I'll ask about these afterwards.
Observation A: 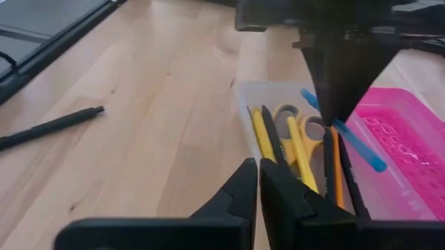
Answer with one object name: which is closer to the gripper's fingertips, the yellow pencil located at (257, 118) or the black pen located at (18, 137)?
yellow pencil

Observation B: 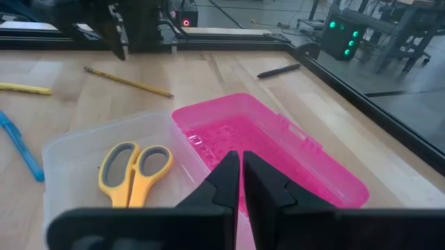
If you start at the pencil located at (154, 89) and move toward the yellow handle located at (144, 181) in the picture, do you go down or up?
down

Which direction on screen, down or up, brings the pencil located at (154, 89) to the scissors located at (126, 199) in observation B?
down

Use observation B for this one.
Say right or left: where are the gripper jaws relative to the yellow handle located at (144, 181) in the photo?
right

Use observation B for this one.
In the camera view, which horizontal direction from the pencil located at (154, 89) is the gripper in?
right

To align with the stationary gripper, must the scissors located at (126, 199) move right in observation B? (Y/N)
Y

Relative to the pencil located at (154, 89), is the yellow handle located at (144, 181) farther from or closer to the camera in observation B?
closer

